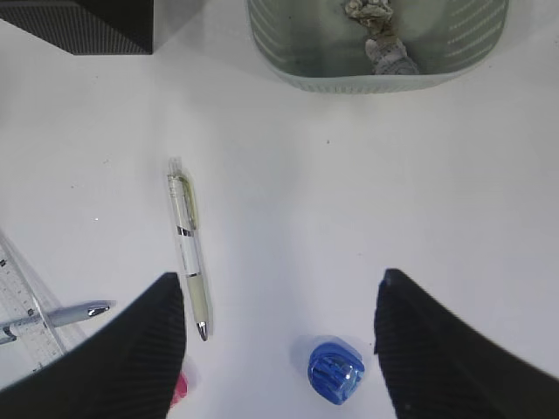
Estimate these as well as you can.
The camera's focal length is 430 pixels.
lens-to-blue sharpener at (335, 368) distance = 33 centimeters
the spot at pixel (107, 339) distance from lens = 8 centimeters
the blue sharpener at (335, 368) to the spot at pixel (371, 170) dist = 15 centimeters
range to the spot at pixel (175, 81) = 36 centimeters
